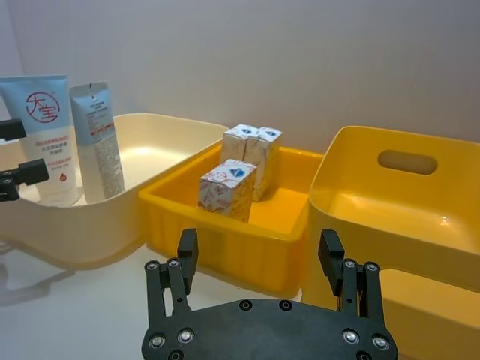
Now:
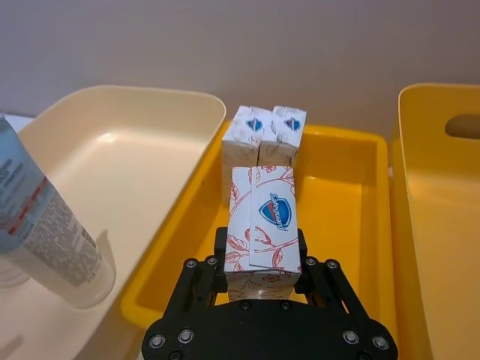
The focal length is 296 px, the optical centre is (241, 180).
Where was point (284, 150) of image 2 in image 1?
[262, 144]
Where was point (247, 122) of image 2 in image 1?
[242, 129]
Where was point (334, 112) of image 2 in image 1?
[305, 145]
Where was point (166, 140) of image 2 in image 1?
[183, 157]
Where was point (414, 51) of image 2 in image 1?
[353, 105]
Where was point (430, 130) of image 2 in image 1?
[368, 159]
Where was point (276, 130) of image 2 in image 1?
[259, 133]
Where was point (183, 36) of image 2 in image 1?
[212, 85]
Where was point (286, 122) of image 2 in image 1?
[266, 132]
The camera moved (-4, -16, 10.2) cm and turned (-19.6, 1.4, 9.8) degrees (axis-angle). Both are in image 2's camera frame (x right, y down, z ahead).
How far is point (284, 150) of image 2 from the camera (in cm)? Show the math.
In image 1: (262, 144)
Lens distortion: small
Corrected for the turn = (262, 144) rotated by (19.6, -1.4, -9.8) degrees = (240, 30)
Shift in y = 30 - 150 = -120 px
Pixels from centre = 30 - 180 = -150 px
Depth = (focal length × move down - pixels from centre × move ahead) / shift = (296 × (-16) - (-150) × 10.2) / (-120) = (-4736 - (-1530)) / (-120) = -3206 / (-120) = 26.7 cm
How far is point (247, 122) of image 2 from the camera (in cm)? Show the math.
In image 1: (242, 129)
Lens distortion: small
Corrected for the turn = (242, 129) rotated by (19.6, -1.4, -9.8) degrees = (215, 15)
Shift in y = 15 - 122 = -107 px
Pixels from centre = 15 - 180 = -165 px
Depth = (focal length × move down - pixels from centre × move ahead) / shift = (296 × (-16) - (-165) × 10.2) / (-107) = (-4736 - (-1683)) / (-107) = -3053 / (-107) = 28.5 cm
